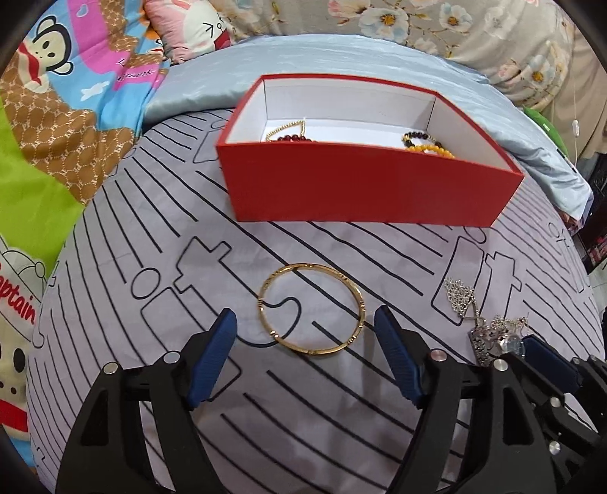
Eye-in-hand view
The surface at <444, 92> and the surface at <300, 52> are 15.0 inches apart.
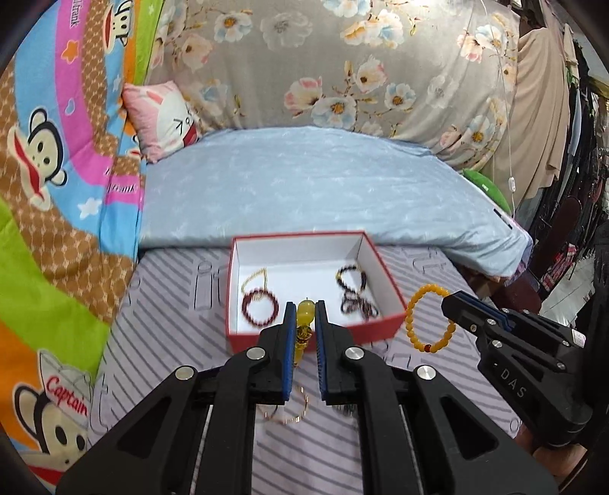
The surface at <166, 238> and the surface at <213, 76> are 33.5 inches apart.
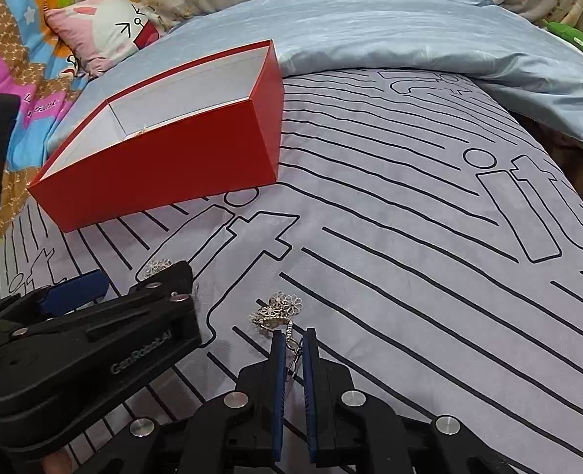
The surface at <196, 143> and the surface at <120, 175> are 2.7 inches apart.
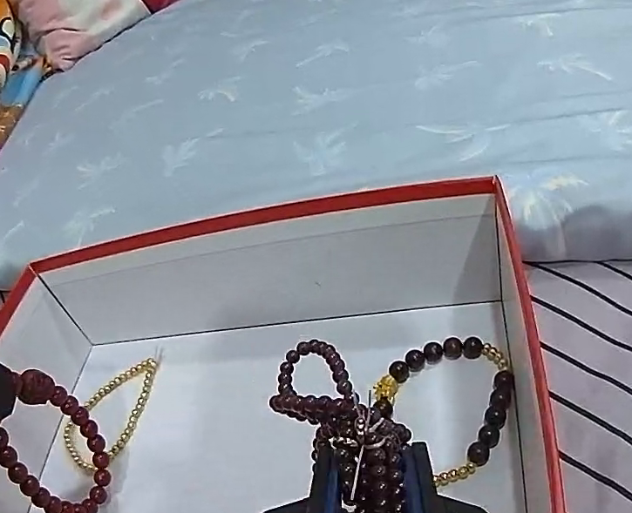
The surface at <509, 435> and the surface at <287, 160> are 7.6 inches apart.
